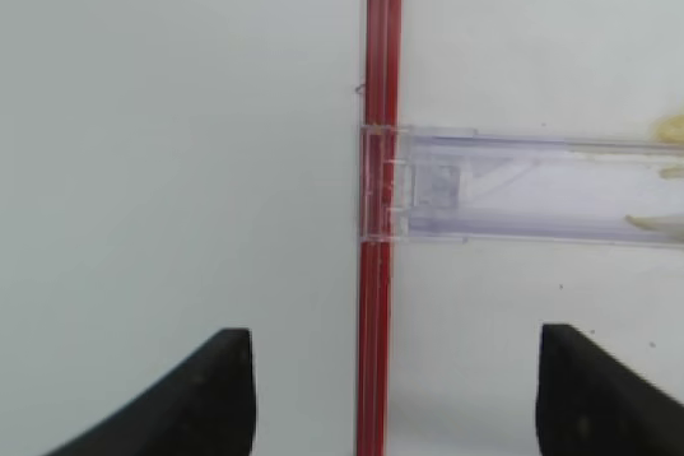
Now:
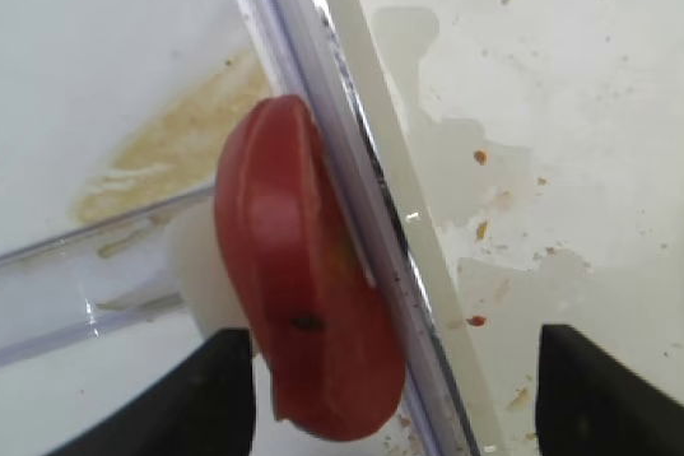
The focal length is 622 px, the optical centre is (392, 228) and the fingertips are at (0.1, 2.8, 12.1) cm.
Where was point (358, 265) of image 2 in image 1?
out of view
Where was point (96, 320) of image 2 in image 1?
[616, 230]
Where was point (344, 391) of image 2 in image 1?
out of view
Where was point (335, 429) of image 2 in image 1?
out of view
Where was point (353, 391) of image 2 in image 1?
out of view
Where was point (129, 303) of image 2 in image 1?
[658, 227]
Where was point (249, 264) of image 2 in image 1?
out of view
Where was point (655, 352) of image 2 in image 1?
out of view
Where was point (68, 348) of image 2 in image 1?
[567, 245]
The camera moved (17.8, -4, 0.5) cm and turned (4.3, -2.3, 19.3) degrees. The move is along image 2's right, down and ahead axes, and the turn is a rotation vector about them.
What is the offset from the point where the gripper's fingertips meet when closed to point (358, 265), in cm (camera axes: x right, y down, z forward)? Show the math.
In image 1: out of view, so can't triangulate
Depth by eye ≈ 16.6 cm
Right of the camera = (x - centre x) * depth / focal length = (358 - 392) * 16.6 / 622 = -0.9 cm
Down from the camera = (y - centre y) * depth / focal length = (265 - 228) * 16.6 / 622 = 1.0 cm
From the fingertips = (right, down, depth) - fingertips = (-0.9, 1.0, 16.6) - (0.1, 2.8, 12.1) = (-1.0, -1.8, 4.5) cm
Would closing now pinch that exact spot? no
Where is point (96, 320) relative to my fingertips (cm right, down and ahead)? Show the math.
In image 1: (616, 230)
Lens distortion: small
Without the rotation = (616, 230) rotated by (-4.3, 2.3, -19.3) degrees = (639, 197)
Parallax in x = 639 - 96 = 543 px
Pixels from centre = 639 - 392 = 247 px
Depth = (focal length * move right - pixels from centre * move ahead) / parallax = (622 * 17.8 - 247 * 0.5) / 543 = (11071.6 - 123.5) / 543 = 10948.1 / 543 = 20.2 cm
Right of the camera = (x - centre x) * depth / focal length = (96 - 392) * 20.2 / 622 = -9.6 cm
Down from the camera = (y - centre y) * depth / focal length = (320 - 228) * 20.2 / 622 = 3.0 cm
From the fingertips = (right, down, depth) - fingertips = (-9.6, 3.0, 20.2) - (0.1, 2.8, 12.1) = (-9.7, 0.2, 8.1) cm
Would closing now pinch that exact spot? no
